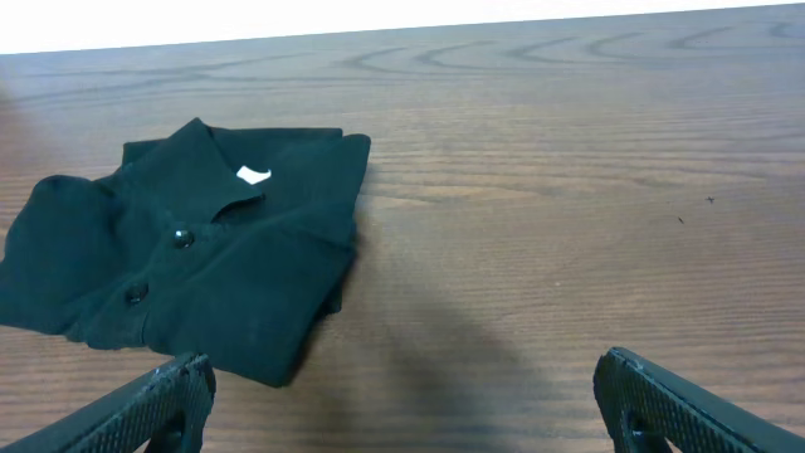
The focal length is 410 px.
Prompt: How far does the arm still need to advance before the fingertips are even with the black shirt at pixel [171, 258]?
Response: 124 mm

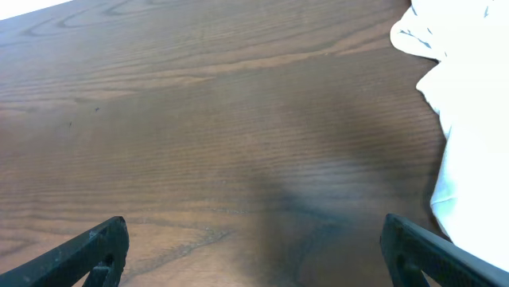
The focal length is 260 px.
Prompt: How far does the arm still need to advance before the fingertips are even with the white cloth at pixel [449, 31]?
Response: 183 mm

